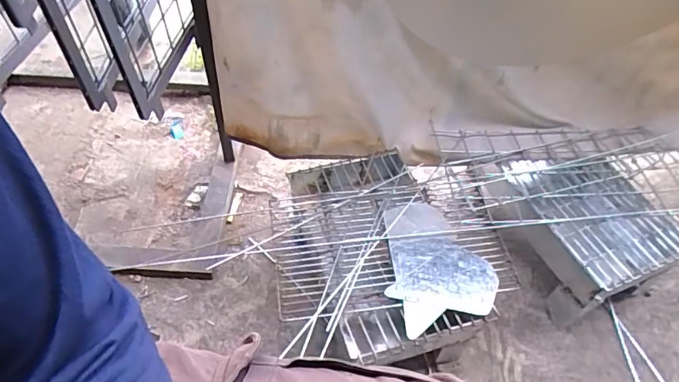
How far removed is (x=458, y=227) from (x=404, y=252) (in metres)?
0.111

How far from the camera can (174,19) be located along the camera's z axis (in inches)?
30.67

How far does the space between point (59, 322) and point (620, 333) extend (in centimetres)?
94.5

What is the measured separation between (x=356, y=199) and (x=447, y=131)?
0.811ft

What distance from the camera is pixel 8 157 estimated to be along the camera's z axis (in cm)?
24.6

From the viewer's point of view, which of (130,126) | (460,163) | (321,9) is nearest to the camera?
(321,9)

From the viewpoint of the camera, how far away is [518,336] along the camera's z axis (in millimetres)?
877

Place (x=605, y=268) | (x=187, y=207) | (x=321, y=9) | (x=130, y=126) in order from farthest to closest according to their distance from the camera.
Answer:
(x=130, y=126) > (x=187, y=207) > (x=605, y=268) > (x=321, y=9)

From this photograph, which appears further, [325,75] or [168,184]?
[168,184]

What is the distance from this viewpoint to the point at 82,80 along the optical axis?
66.2 cm

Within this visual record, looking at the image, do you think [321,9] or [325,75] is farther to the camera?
[325,75]

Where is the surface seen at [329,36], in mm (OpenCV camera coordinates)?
(-16, -247, 756)

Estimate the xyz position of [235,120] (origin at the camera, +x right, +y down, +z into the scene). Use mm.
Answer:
(-198, -134, 902)

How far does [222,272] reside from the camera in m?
0.930

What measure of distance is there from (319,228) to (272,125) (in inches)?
8.80

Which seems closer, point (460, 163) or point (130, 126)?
point (460, 163)

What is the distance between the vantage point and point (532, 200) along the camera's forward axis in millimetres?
867

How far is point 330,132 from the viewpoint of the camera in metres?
0.910

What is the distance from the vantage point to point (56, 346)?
0.271 m

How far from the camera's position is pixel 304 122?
2.902 feet

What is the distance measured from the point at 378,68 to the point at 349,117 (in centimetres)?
11.4

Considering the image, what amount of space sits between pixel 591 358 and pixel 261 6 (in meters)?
0.827

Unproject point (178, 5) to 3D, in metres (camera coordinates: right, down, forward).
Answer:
(-0.261, -0.301, 0.768)
